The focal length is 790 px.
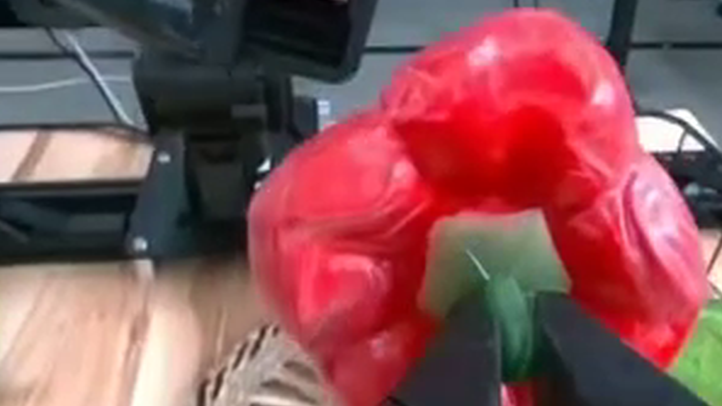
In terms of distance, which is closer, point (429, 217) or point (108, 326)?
point (429, 217)

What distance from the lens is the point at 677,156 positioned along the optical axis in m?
0.601

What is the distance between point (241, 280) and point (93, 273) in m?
0.095

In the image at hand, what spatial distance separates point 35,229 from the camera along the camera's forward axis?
1.743ft

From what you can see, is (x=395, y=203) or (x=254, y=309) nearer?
(x=395, y=203)

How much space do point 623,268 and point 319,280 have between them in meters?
0.049

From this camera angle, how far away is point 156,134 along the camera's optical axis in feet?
1.647

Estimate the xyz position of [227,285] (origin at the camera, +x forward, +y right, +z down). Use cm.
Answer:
(51.3, -8.3, 5.2)

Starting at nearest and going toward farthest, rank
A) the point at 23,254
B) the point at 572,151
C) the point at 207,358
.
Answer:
1. the point at 572,151
2. the point at 207,358
3. the point at 23,254

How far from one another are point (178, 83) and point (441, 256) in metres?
0.374

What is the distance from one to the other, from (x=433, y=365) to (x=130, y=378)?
402 millimetres

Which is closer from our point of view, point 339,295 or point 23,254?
point 339,295

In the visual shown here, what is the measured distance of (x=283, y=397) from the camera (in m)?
0.429

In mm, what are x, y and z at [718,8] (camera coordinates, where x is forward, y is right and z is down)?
(3108, 1480, -807)

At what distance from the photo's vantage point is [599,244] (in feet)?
0.397

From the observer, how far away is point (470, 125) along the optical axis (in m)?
0.127

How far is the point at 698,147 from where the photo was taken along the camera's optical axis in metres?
0.626

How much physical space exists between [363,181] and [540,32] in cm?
3.9

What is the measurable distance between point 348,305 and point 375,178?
2.1 cm

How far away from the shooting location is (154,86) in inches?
18.35

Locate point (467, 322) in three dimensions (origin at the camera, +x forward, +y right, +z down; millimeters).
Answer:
(94, 13, 14)

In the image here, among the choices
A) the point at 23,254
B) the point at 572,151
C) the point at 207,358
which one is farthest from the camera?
the point at 23,254

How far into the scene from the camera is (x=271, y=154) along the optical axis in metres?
0.518
